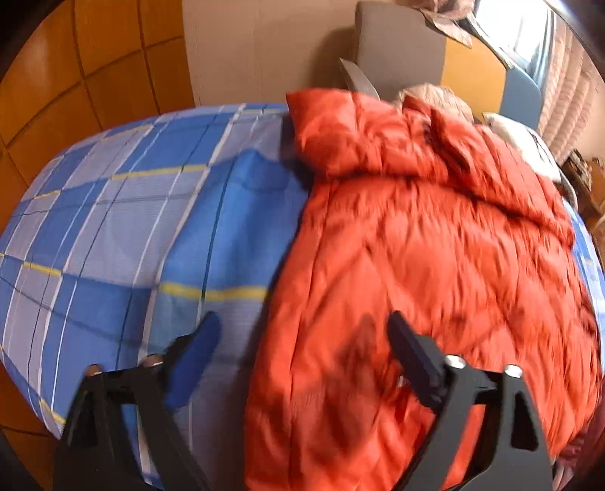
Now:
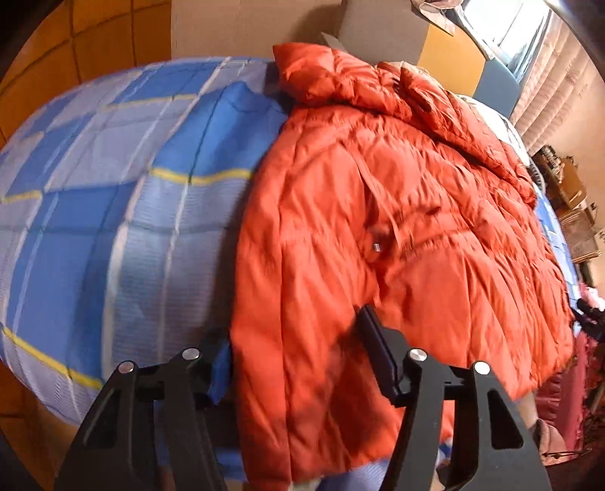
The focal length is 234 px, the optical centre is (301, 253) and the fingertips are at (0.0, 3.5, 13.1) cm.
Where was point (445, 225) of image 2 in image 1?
[478, 329]
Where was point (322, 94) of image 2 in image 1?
[344, 171]
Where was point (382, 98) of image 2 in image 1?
[414, 162]
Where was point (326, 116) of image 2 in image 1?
[350, 200]
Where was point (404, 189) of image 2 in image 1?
[437, 300]
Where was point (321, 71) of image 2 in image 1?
[341, 136]
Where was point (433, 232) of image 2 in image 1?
[464, 343]
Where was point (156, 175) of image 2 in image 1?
[167, 291]
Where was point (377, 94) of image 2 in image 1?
[408, 159]
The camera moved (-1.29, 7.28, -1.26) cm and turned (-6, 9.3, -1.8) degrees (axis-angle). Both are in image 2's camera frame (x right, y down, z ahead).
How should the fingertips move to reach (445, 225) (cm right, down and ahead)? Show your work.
Match in image 1: (478, 329)
Lens distortion: too large to triangulate
Depth ≈ 16.2 cm
Right of the camera ≈ 11.6 cm
Down from the camera ≈ -2.2 cm
Offset = (right, down, depth) - fingertips = (11.6, -2.2, 16.2) - (0.0, 3.5, 13.1) = (11.6, -5.7, 3.1) cm
Would closing now pinch that exact spot? no
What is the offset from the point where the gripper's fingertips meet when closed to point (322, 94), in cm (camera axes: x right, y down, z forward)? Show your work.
Match in image 1: (344, 171)
Lens distortion: too large to triangulate
Depth ≈ 20.6 cm
Right of the camera ≈ 2.2 cm
Down from the camera ≈ -16.9 cm
Offset = (right, down, depth) - fingertips = (2.2, -16.9, 20.6) - (0.0, 3.5, 13.1) = (2.2, -20.4, 7.5) cm
Would closing now pinch that exact spot? no
